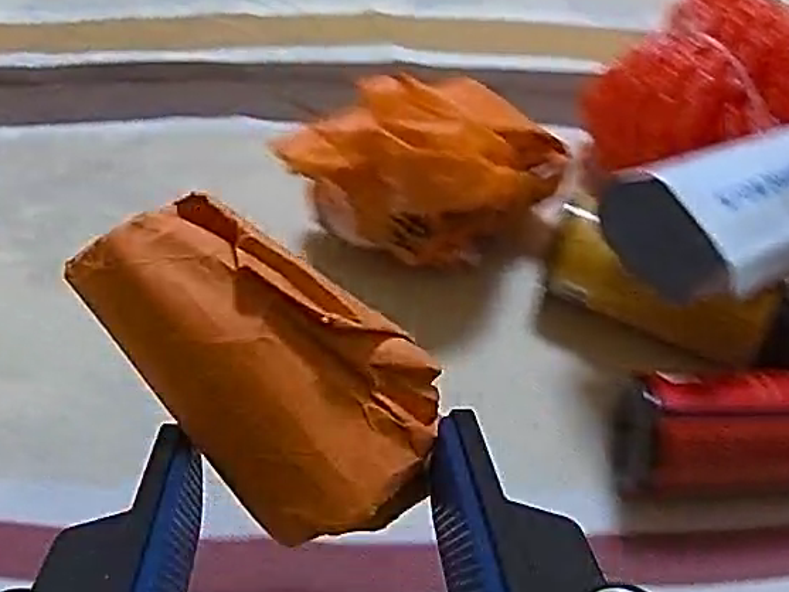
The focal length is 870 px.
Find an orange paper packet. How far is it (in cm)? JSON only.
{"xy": [298, 391], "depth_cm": 10.7}
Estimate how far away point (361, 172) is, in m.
0.178
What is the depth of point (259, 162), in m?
0.227
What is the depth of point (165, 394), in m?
0.110
